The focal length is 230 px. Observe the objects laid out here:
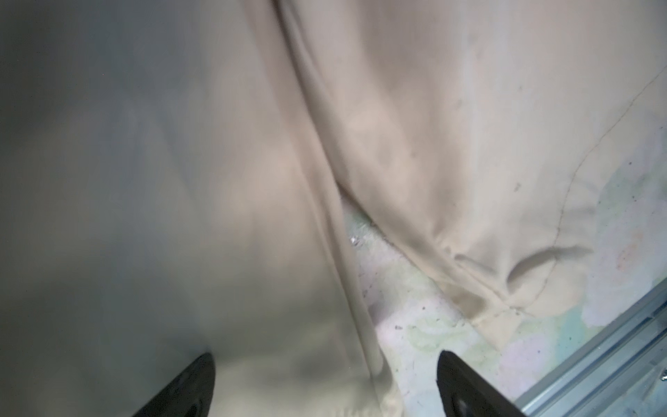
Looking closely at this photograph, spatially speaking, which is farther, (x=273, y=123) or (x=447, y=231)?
(x=447, y=231)

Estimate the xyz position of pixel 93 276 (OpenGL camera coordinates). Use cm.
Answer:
(-7.8, -1.6, -7.9)

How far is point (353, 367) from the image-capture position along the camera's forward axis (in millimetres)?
119

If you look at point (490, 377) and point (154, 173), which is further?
point (490, 377)

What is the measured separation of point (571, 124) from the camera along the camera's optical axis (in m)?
0.122

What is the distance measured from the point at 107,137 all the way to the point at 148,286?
4.7 centimetres

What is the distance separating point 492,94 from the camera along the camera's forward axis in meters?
0.103

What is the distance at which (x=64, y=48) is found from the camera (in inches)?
2.58

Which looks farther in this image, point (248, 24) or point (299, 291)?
point (299, 291)

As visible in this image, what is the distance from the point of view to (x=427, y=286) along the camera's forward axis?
12.0 centimetres

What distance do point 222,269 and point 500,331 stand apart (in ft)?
0.543

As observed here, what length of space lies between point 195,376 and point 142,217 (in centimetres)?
5.3

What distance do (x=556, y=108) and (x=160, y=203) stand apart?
18.1cm

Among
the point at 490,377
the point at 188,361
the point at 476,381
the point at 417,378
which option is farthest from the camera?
the point at 490,377

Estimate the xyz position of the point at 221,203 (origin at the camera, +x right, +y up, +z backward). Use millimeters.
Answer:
(-38, 7, -85)

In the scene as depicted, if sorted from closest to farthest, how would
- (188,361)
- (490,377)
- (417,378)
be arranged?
(188,361) < (417,378) < (490,377)

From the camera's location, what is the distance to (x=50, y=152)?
69mm

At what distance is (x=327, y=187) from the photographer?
92 millimetres

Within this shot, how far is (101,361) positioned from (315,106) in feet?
0.379

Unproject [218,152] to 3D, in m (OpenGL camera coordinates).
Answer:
(-0.037, 0.023, -0.081)

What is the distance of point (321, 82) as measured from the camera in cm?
8.1

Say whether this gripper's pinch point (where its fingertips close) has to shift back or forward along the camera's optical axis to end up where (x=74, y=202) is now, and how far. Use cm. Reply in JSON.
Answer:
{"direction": "back", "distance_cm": 2.1}

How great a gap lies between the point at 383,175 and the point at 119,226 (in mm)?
96

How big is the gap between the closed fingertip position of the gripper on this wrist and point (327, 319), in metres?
0.018

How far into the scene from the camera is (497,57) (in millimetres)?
99

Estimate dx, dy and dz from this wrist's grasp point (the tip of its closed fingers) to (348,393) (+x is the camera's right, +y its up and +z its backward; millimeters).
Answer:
(13, -31, -28)

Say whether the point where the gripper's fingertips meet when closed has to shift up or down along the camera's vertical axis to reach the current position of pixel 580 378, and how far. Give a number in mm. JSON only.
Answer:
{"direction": "down", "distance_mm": 65}
